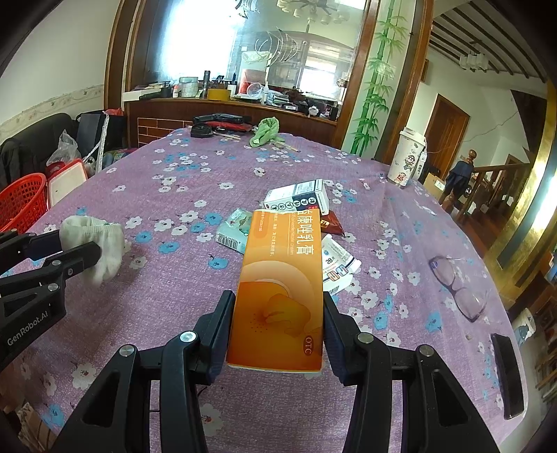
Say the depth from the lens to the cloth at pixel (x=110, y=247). 13.3 cm
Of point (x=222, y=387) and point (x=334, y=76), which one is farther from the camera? Point (x=334, y=76)
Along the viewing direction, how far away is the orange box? 10.9 cm
